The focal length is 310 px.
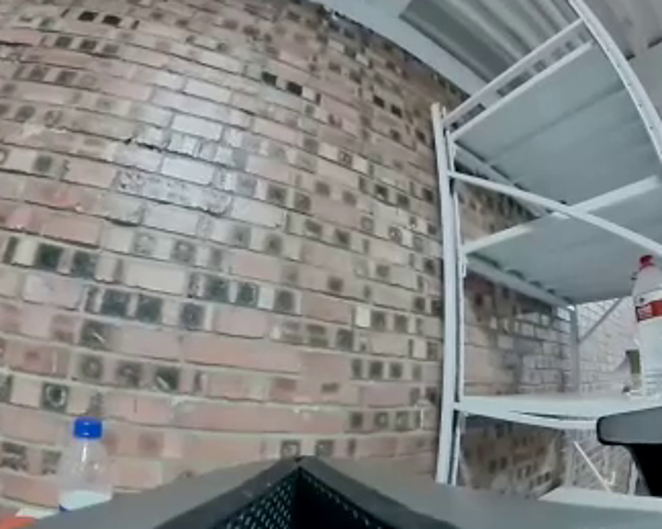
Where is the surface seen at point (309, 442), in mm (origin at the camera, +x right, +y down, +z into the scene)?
(-40, 371, 582)

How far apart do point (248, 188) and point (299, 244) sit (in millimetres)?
169

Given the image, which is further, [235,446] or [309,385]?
[309,385]

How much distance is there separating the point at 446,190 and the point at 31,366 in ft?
3.627

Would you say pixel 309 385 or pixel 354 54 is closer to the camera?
pixel 309 385

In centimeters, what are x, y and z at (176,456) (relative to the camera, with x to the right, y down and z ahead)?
(-27.4, 34.4, 45.2)

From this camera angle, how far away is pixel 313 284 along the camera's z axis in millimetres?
686

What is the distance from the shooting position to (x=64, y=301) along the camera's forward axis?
0.431 metres

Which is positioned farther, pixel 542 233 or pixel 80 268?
pixel 542 233

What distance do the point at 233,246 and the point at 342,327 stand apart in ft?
0.986

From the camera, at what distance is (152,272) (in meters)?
0.524

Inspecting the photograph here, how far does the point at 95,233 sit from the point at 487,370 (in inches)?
44.26

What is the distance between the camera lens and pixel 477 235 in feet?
3.518

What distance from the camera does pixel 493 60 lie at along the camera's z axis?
1595 millimetres

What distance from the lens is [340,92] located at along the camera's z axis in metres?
0.912

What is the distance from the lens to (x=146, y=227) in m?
0.539

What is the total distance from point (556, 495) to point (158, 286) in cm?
158.4

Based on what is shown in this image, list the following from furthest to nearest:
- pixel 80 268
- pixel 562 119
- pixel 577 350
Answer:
pixel 577 350, pixel 562 119, pixel 80 268

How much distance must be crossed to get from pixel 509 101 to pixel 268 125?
2.346ft

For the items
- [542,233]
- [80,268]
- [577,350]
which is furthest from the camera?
[577,350]

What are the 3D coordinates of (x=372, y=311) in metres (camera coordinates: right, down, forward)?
(0.103, 0.114, 0.748)

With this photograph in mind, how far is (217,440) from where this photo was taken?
49.7 centimetres

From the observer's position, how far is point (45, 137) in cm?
47.3
